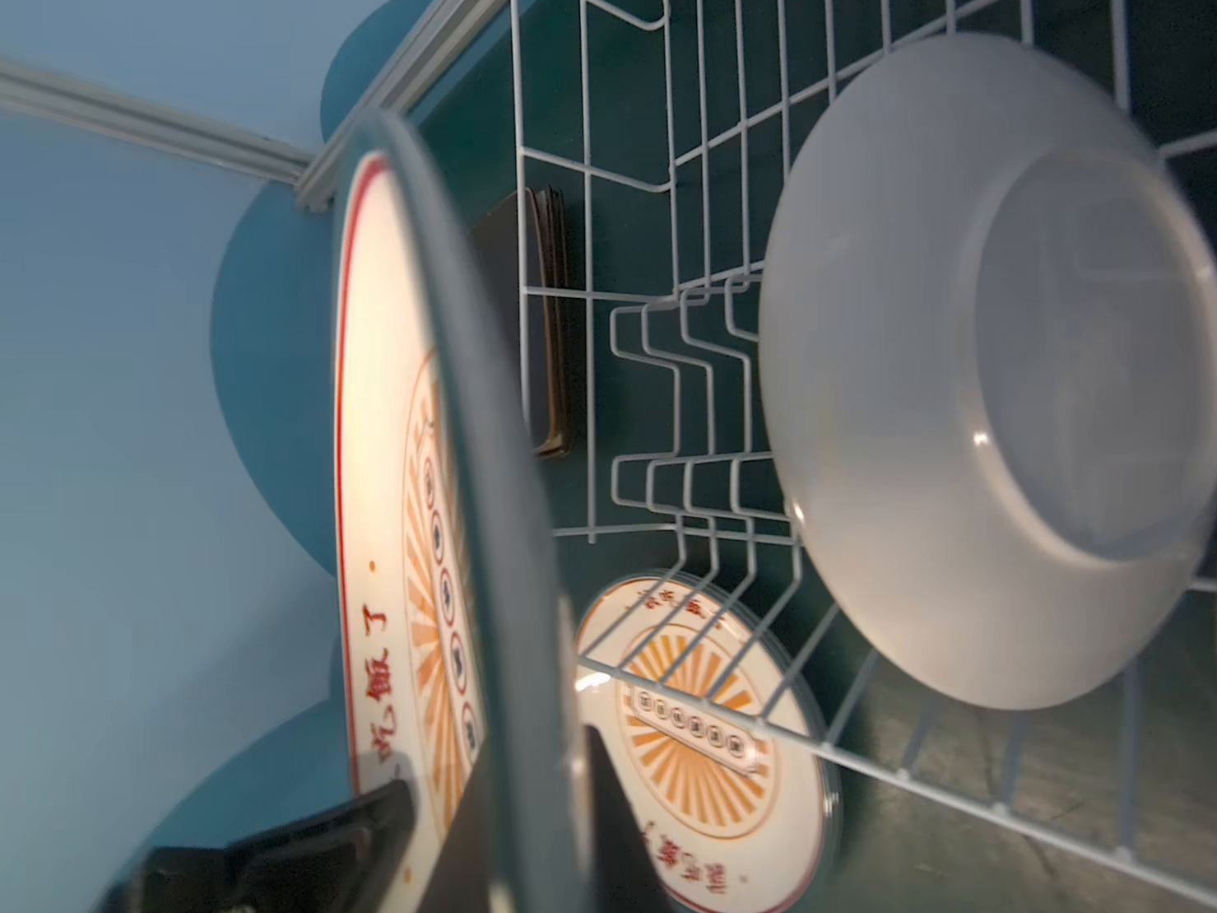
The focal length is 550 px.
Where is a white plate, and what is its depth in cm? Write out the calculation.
Location: (1001, 364)
Edge pixels: (996, 37), (996, 706)
Apparent span = 706 - 37 = 669 px
Actual span: about 18.1 cm
Distance from the camera = focal length * actual span / apparent span = 550 * 18.1 / 669 = 14.9 cm
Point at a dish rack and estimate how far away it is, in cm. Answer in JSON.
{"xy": [666, 477], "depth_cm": 39.5}
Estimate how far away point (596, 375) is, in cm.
44.4
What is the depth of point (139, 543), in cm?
65.2
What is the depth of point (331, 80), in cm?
62.4
